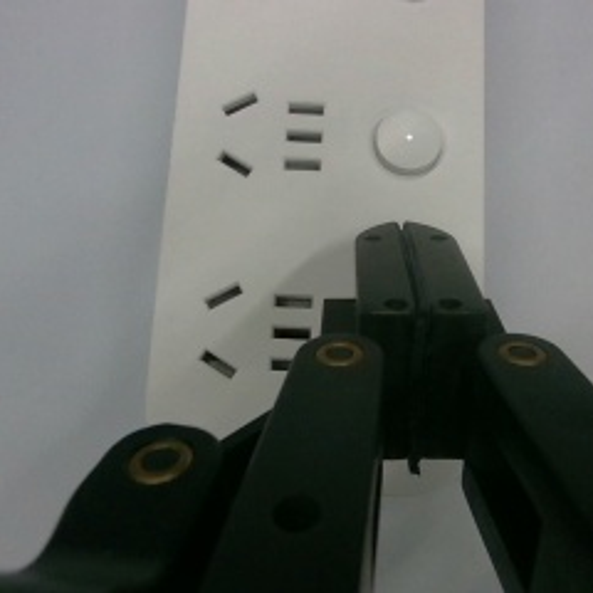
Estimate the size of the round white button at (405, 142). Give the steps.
Physical size ≈ 1.5 cm
Opposite edges: (374, 142), (443, 142)
Size in the image = 443 - 374 = 69 px
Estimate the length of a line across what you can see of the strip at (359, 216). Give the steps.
Physical size ≈ 6.9 cm
Opposite edges: (163, 215), (482, 218)
Size in the image = sqrt((482 - 163)^2 + (218 - 215)^2) = 319 px
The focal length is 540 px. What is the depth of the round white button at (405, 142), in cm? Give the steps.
Depth = focal length * physical size / size in the image = 540 * 1.5 / 69 = 11.7 cm
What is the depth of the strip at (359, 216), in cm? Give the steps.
Depth = focal length * physical size / size in the image = 540 * 6.9 / 319 = 11.7 cm
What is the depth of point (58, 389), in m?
0.138
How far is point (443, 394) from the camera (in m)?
0.083
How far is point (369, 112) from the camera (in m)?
0.121
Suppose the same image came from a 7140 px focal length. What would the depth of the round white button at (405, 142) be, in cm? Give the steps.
Depth = focal length * physical size / size in the image = 7140 * 1.5 / 69 = 155.2 cm
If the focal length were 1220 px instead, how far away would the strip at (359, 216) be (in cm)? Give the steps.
Depth = focal length * physical size / size in the image = 1220 * 6.9 / 319 = 26.4 cm
